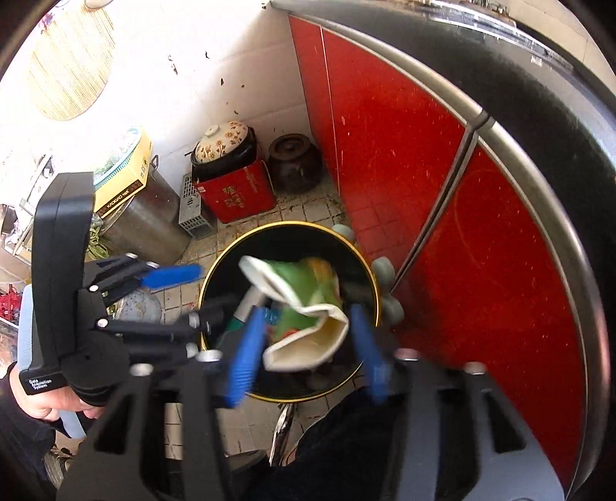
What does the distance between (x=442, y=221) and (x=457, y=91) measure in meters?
0.132

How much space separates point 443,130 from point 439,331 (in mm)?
256

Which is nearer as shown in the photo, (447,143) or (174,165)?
(447,143)

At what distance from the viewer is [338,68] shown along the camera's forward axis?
32.1 cm

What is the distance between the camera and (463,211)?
0.562 ft

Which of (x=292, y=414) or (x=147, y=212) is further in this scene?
(x=147, y=212)

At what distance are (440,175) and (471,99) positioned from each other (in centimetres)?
8.9

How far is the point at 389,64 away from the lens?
17.7 centimetres

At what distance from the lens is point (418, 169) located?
0.227 metres

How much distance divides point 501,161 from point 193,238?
1.080 m

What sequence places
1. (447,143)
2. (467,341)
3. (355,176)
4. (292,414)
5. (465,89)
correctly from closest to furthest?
(465,89)
(447,143)
(467,341)
(355,176)
(292,414)

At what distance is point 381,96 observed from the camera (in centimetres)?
23.3

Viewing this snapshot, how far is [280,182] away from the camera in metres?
0.901

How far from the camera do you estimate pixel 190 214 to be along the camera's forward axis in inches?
33.69

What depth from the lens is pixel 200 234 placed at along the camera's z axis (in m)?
0.944

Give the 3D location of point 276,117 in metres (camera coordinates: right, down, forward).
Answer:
(-0.138, -0.549, 0.847)

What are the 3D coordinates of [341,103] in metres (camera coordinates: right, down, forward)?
(0.063, -0.293, 0.397)
